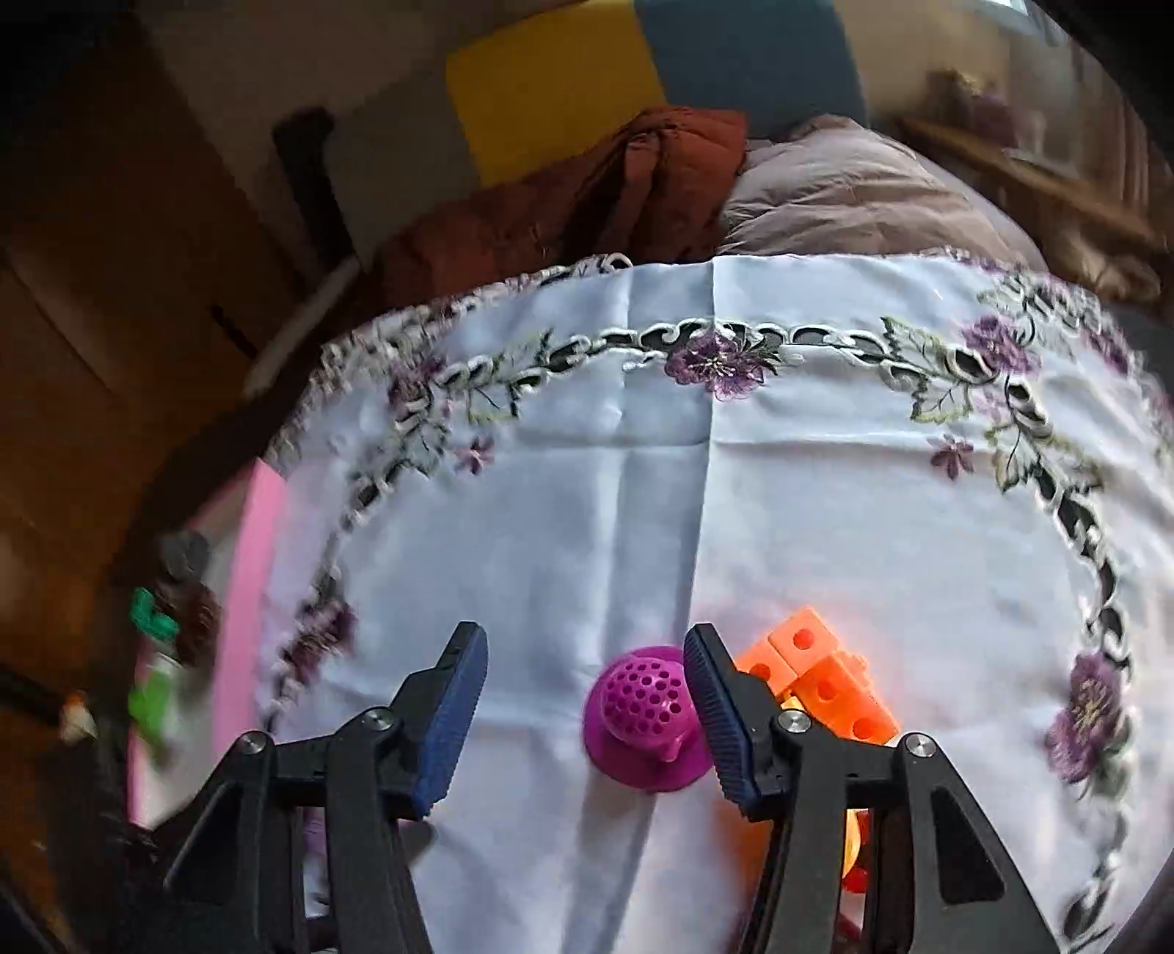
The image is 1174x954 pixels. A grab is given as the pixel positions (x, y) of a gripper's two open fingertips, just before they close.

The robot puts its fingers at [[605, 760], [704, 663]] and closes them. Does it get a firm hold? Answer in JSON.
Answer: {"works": true}

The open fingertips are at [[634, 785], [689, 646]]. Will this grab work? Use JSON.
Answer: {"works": true}

